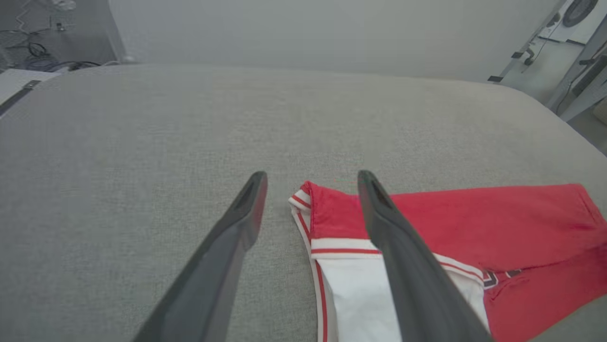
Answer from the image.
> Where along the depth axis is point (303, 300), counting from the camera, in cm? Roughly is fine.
20 cm
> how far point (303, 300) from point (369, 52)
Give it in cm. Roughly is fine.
68 cm
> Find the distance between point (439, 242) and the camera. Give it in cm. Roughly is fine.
24 cm
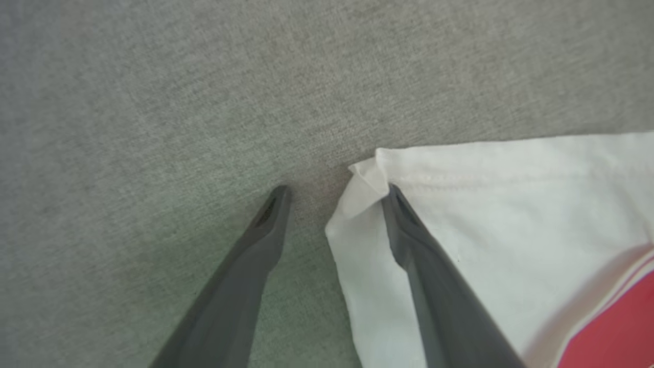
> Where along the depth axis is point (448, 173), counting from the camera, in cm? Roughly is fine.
10 cm
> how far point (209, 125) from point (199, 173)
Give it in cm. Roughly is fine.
2 cm
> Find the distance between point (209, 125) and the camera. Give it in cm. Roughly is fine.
9 cm
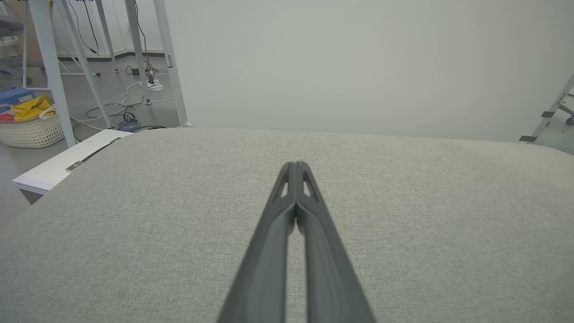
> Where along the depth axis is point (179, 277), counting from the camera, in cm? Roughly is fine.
21 cm
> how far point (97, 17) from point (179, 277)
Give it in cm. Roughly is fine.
293 cm
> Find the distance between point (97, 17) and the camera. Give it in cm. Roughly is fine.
205 cm
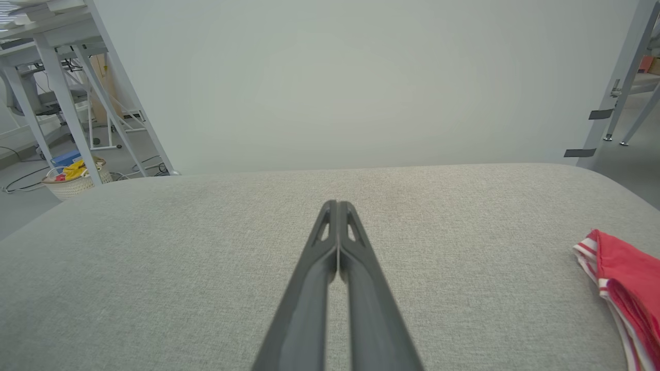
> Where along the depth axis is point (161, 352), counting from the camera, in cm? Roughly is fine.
22 cm
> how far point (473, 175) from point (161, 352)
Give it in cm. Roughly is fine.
46 cm
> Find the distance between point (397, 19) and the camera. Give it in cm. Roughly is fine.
51 cm
